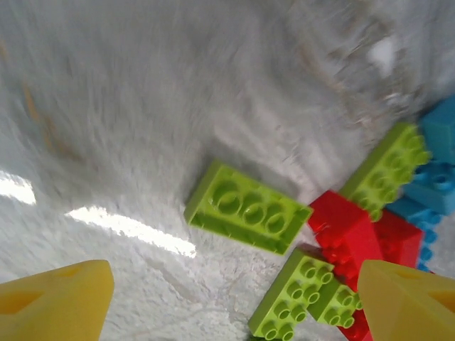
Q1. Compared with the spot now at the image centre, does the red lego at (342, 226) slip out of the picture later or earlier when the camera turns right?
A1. later

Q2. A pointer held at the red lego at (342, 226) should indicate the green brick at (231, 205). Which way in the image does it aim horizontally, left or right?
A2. left

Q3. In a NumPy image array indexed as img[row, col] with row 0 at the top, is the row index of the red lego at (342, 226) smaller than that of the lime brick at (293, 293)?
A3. yes

